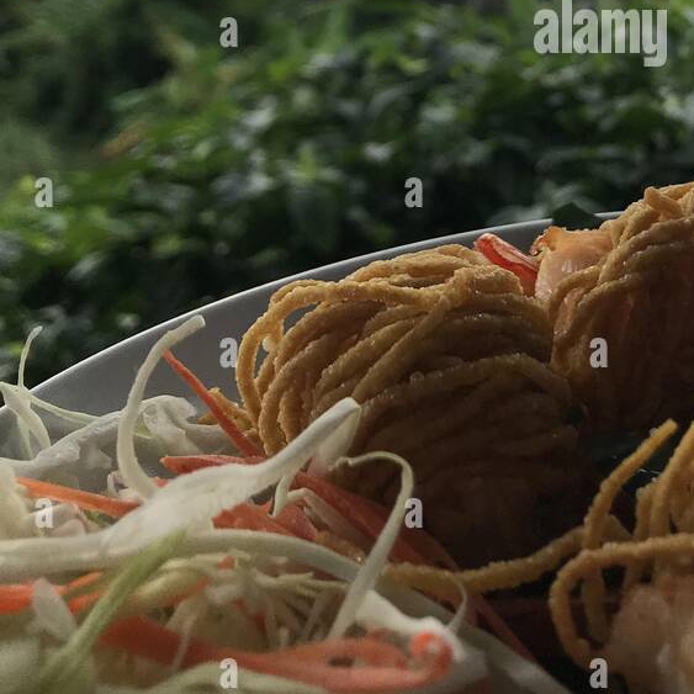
> Would you mind estimating how wide the shredded carrot at pixel (293, 661) is? I need it in centimeters.
0.3 cm.
> Depth to the shredded carrot at pixel (293, 661), please. I need it in centimeters.
26.8 cm.
